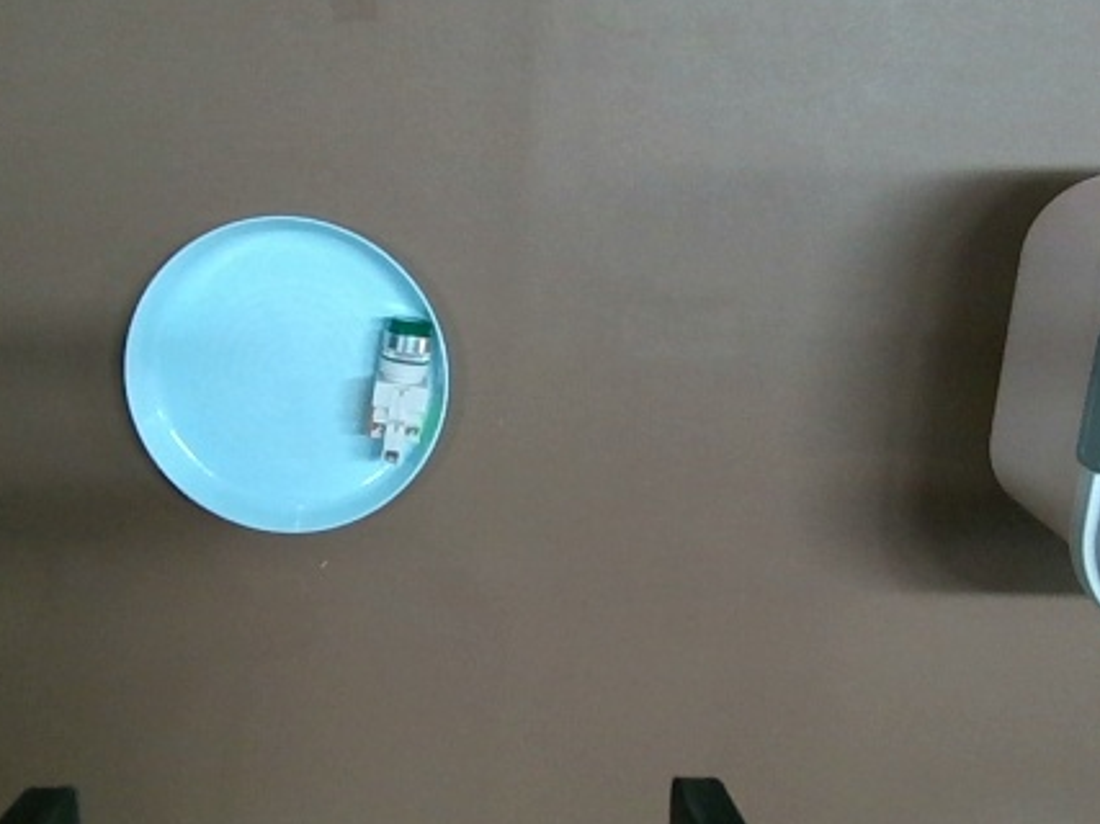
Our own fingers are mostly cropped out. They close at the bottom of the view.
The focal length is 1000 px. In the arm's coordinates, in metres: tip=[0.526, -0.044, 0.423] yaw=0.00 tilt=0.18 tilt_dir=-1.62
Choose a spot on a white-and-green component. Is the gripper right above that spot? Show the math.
White-and-green component: at (400, 387)
Spot straight below the gripper: (430, 342)
Offset right in the image ≈ -0.017 m
Offset up in the image ≈ -0.022 m
Image right, in the arm's axes = (cos(yaw), sin(yaw)) = (cos(0.00), sin(0.00)) = (1.000, 0.000)
Image up, in the arm's axes = (-sin(yaw), cos(yaw)) = (0.000, 1.000)
Move = offset right × image right + offset up × image up = -0.017 × (1.000, 0.000) + (-0.022) × (0.000, 1.000) = (-0.017, -0.022) m
Target = tip + move = (0.526, -0.044) + (-0.017, -0.022) = (0.509, -0.066) m
Length of the move = √((-0.017)² + (-0.022)²) = 0.028 m
Lined up (within 0.02 m)? 0.028 ≥ 0.02, so no
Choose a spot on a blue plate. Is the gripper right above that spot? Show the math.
Blue plate: at (230, 379)
Spot straight below the gripper: (430, 342)
Offset right in the image ≈ -0.118 m
Offset up in the image ≈ -0.022 m
Image right, in the arm's axes = (cos(yaw), sin(yaw)) = (cos(0.00), sin(0.00)) = (1.000, 0.000)
Image up, in the arm's axes = (-sin(yaw), cos(yaw)) = (0.000, 1.000)
Move = offset right × image right + offset up × image up = -0.118 × (1.000, 0.000) + (-0.022) × (0.000, 1.000) = (-0.118, -0.022) m
Target = tip + move = (0.526, -0.044) + (-0.118, -0.022) = (0.408, -0.066) m
Length of the move = √((-0.118)² + (-0.022)²) = 0.120 m
Lined up (within 0.02 m)? 0.120 ≥ 0.02, so no
